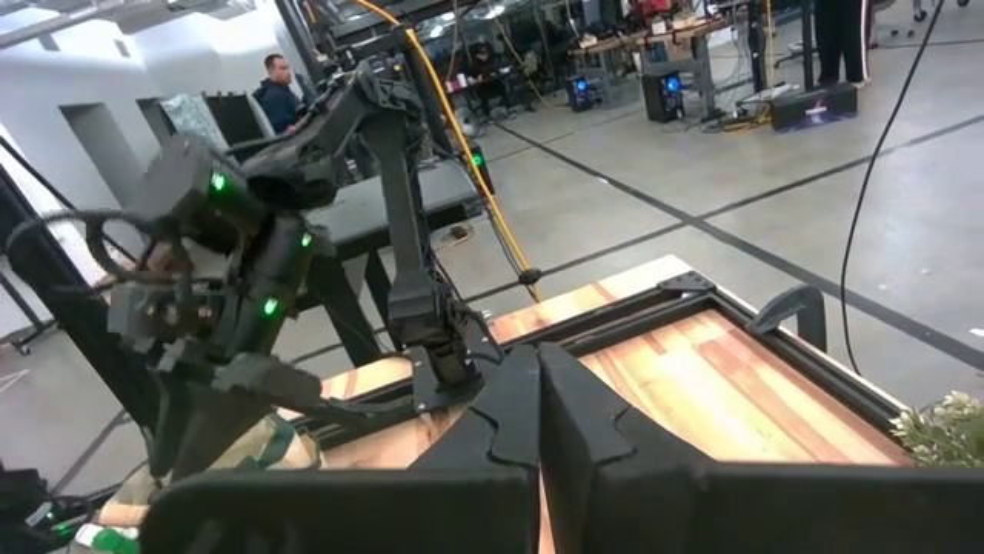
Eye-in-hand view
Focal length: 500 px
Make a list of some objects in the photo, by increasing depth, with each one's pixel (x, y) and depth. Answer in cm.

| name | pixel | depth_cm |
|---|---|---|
| green leafy plant | [949, 433] | 26.4 |
| wooden desk | [701, 377] | 56.9 |
| black box | [804, 110] | 368.3 |
| wooden desk | [703, 28] | 435.9 |
| black box | [661, 93] | 488.7 |
| black box | [581, 94] | 627.7 |
| black table | [511, 79] | 648.7 |

